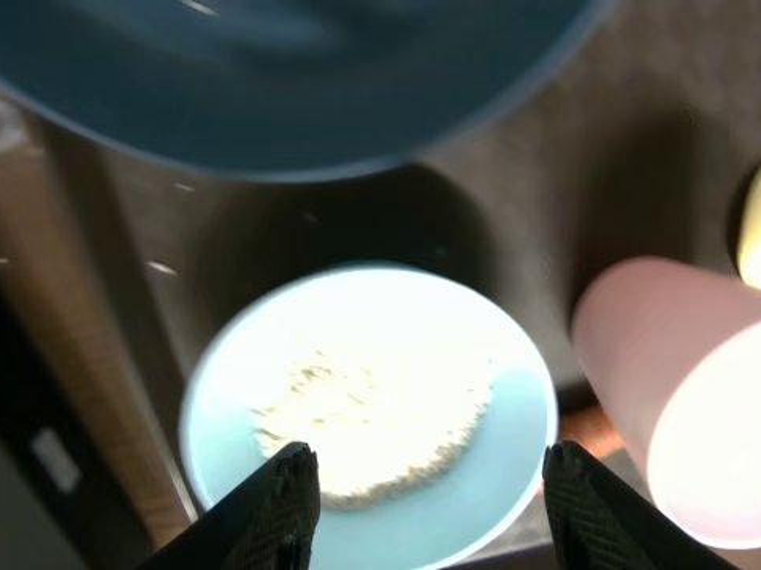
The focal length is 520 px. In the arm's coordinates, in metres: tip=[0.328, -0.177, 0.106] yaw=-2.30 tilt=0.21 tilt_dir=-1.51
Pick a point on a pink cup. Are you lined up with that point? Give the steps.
Pink cup: at (731, 461)
Spot straight below the gripper: (384, 295)
Offset right in the picture ≈ 0.107 m
Offset up in the picture ≈ -0.042 m
Picture right, in the arm's axes = (cos(yaw), sin(yaw)) = (cos(-2.30), sin(-2.30)) = (-0.666, -0.746)
Picture up, in the arm's axes = (-sin(yaw), cos(yaw)) = (0.746, -0.666)
Move = offset right * picture right + offset up * picture up = 0.107 * (-0.666, -0.746) + (-0.042) * (0.746, -0.666) = (-0.103, -0.052) m
Target = tip + move = (0.328, -0.177) + (-0.103, -0.052) = (0.225, -0.229) m
Distance to move = sqrt((-0.103)^2 + (-0.052)^2) = 0.115 m
Lined up (within 0.02 m)? 0.115 >= 0.02, so no
